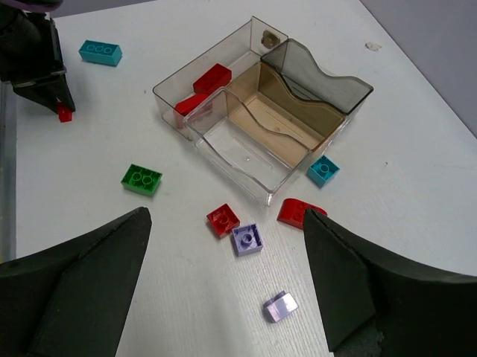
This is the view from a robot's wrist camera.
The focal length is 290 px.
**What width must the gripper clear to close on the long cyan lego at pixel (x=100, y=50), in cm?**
That'd be about 3.8 centimeters.

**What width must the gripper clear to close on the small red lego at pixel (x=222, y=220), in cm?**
That'd be about 3.5 centimeters.

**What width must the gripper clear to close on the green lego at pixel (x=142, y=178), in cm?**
That'd be about 5.1 centimeters.

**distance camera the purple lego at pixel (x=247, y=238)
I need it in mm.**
Approximately 378 millimeters.

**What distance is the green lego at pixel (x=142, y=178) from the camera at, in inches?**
15.7 inches.

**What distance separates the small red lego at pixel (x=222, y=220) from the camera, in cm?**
The small red lego at pixel (x=222, y=220) sits about 38.4 centimeters away.

